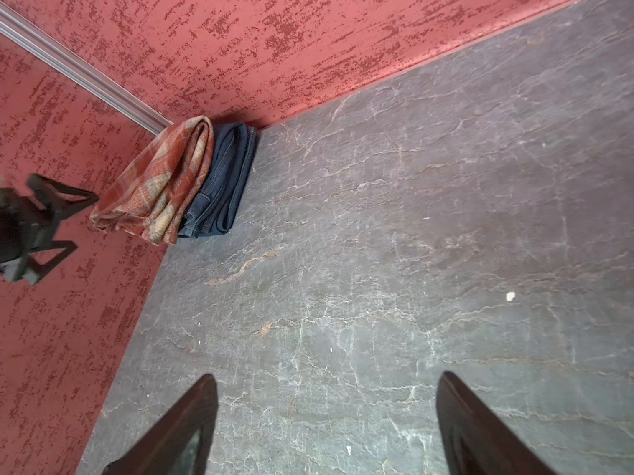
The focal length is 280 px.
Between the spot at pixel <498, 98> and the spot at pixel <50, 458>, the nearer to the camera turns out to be the spot at pixel <498, 98>.
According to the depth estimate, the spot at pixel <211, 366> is 40.7 centimeters from the camera.
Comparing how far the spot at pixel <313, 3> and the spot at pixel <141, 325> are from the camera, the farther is the spot at pixel <141, 325>.
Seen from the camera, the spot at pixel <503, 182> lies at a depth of 25.0 centimeters.
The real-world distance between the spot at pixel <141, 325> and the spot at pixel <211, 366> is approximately 27.2 centimeters.
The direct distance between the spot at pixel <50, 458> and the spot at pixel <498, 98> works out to 91.0 centimeters.
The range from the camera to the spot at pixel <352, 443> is 25.2 centimeters.
